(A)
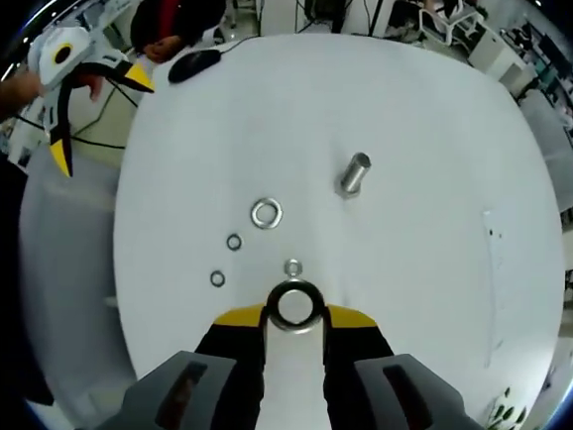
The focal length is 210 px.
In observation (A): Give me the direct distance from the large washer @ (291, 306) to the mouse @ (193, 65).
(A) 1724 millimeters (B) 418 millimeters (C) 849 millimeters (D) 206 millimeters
B
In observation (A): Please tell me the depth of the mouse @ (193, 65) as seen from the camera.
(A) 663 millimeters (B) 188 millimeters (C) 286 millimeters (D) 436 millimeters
C
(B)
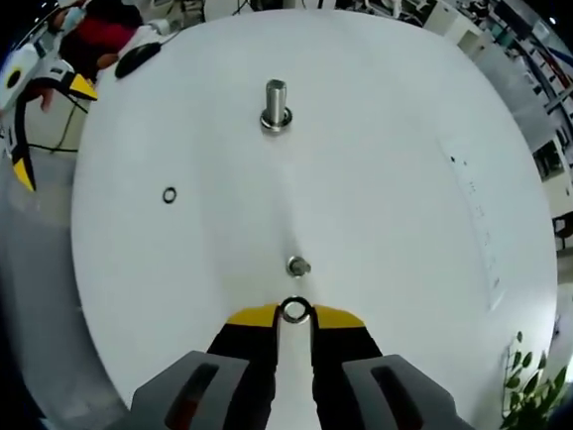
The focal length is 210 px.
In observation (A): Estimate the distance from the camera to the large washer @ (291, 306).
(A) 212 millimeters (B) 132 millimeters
A
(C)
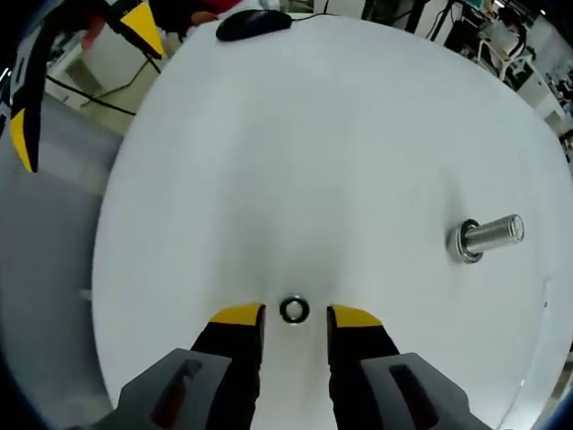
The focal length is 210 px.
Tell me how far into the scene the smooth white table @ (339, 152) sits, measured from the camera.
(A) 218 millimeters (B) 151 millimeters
B
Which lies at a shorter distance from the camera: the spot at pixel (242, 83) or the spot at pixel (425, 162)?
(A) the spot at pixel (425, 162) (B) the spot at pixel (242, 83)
A
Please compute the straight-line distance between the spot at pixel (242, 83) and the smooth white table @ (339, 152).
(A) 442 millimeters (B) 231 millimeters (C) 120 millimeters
C
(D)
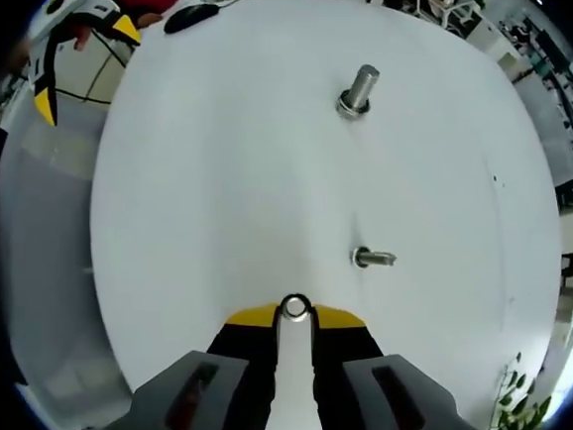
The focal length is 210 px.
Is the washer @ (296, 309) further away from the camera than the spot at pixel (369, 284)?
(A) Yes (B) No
B
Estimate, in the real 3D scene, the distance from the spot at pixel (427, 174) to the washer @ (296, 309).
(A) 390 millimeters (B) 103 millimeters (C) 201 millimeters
C
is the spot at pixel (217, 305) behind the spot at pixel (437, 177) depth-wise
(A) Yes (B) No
B
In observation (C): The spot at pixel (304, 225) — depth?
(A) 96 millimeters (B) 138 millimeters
B
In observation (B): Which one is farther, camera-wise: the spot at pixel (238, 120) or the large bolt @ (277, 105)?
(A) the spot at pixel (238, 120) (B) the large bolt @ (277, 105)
A
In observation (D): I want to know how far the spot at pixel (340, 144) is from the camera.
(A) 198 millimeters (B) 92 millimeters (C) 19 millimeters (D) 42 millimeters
A
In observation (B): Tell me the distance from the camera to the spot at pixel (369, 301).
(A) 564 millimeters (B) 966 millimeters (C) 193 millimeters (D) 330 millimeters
C
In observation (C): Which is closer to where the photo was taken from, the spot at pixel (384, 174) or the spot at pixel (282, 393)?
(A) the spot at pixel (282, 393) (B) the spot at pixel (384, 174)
A
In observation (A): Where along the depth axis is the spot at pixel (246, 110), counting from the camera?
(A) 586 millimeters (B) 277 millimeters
B
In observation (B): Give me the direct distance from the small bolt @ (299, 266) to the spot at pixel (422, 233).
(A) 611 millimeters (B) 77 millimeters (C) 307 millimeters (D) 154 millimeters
D
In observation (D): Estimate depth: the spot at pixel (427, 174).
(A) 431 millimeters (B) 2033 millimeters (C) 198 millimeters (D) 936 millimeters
C
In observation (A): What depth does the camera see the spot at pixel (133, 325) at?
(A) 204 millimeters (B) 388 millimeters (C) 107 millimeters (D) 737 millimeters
A
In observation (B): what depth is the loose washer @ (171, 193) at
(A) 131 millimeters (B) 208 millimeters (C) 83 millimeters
B
